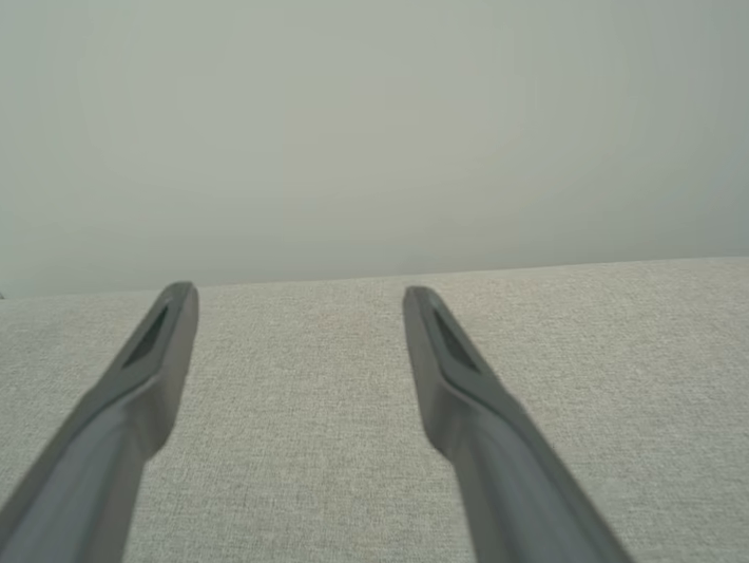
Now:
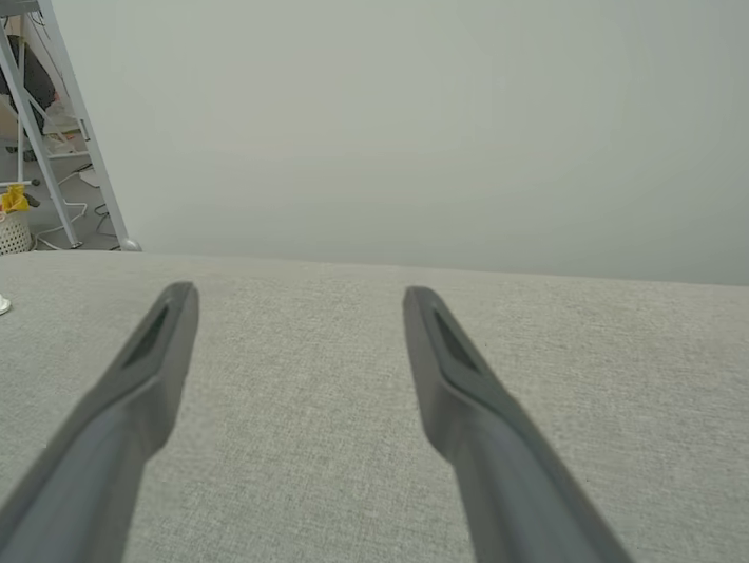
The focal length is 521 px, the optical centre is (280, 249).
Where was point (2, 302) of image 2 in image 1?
out of view
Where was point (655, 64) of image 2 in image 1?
[429, 95]
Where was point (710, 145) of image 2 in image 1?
[480, 156]
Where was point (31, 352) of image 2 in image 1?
out of view
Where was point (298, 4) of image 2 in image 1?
[130, 54]
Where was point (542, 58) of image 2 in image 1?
[343, 94]
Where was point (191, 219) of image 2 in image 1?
[53, 261]
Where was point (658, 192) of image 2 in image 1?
[449, 198]
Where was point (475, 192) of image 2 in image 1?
[308, 211]
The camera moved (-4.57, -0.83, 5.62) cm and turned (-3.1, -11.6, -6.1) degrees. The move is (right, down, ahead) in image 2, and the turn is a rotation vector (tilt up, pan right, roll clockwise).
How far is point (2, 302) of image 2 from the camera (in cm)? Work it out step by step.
Same point in image 1: out of view, so can't triangulate
Depth by eye ~ 47.8 cm
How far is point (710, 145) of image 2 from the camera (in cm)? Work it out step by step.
Same point in image 1: (480, 156)
Lens distortion: too large to triangulate
Depth by eye ~ 47.1 cm
